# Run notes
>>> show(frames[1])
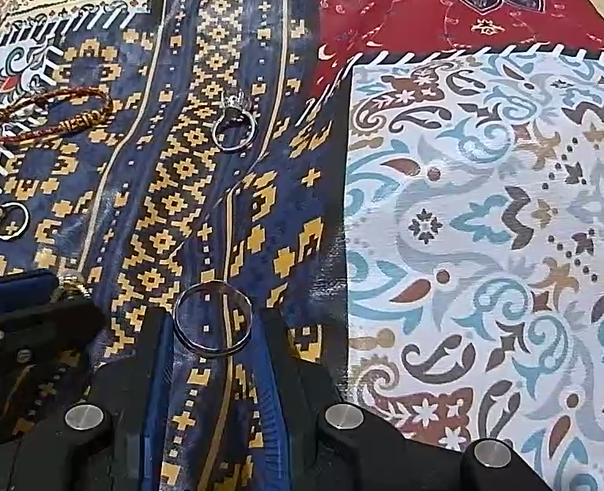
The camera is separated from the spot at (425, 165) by 128 mm.
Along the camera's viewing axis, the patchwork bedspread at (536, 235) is 116 mm out.
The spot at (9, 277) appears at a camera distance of 154 mm.
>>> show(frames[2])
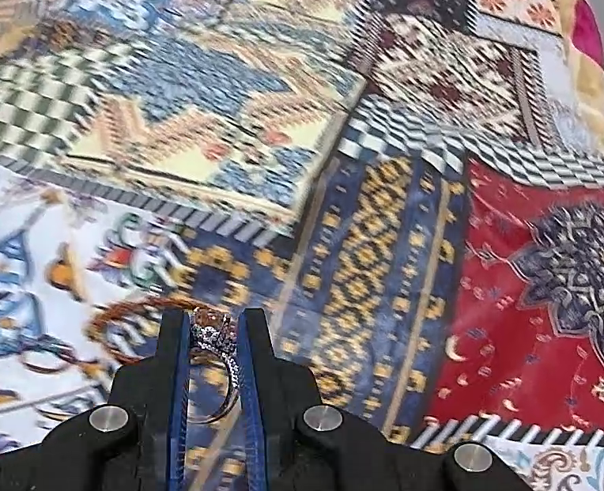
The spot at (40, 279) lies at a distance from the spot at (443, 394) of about 221 mm.
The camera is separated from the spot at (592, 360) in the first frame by 107 mm.
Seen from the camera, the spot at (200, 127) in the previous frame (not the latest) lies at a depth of 214 mm.
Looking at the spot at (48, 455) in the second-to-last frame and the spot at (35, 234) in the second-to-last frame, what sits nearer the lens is the spot at (48, 455) in the second-to-last frame.
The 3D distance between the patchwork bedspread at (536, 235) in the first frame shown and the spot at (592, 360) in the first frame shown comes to 36 mm.
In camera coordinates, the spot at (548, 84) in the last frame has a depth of 499 mm.
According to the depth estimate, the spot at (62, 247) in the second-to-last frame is 178 mm from the camera.
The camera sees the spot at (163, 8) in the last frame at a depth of 550 mm.
